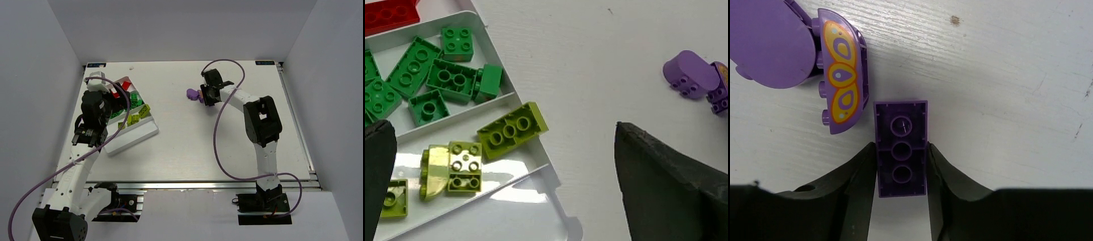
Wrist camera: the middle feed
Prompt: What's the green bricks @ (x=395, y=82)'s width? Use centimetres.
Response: 3.4

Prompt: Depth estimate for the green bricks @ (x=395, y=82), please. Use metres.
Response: 0.400

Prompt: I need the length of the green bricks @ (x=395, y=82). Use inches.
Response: 2.5

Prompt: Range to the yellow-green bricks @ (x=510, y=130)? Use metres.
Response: 0.392

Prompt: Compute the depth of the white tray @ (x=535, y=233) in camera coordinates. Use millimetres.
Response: 389

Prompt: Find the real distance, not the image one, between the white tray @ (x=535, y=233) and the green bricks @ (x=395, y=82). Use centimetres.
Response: 20.6

